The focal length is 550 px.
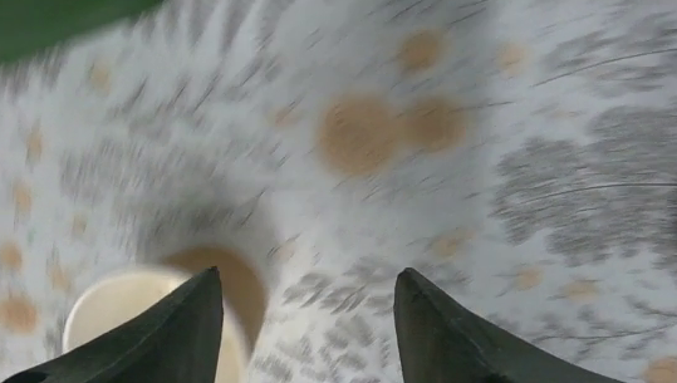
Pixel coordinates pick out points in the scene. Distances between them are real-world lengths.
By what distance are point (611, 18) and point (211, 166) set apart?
0.22m

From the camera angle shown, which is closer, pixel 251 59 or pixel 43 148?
pixel 251 59

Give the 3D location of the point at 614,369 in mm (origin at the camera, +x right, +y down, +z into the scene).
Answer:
(153, 99, 304)

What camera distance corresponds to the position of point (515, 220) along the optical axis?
29.7cm

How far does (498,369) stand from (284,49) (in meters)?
0.24

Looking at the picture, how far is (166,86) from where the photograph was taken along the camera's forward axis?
1.010ft

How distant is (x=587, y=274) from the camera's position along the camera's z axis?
29.7 cm

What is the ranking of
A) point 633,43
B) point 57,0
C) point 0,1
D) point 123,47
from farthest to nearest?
point 123,47, point 633,43, point 57,0, point 0,1

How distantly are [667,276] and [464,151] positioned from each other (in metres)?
0.13

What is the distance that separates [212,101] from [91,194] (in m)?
0.10

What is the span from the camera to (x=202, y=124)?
309mm

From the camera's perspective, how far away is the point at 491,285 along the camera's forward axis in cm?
30.5

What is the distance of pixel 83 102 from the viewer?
1.035 ft

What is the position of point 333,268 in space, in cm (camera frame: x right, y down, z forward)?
(-0.3, 4.5, 31.4)

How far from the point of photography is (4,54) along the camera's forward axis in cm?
28.7

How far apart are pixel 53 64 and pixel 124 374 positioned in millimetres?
292

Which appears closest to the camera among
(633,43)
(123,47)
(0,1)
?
(0,1)

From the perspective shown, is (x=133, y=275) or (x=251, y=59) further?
(x=251, y=59)

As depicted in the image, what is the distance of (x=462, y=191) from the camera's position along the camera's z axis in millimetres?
298

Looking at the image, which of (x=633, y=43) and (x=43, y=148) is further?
(x=43, y=148)

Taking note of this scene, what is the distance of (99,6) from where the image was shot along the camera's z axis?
0.26 metres

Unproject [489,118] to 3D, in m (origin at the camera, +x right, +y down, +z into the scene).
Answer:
(0.078, -0.038, 0.290)

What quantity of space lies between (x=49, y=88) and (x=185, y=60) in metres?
0.09
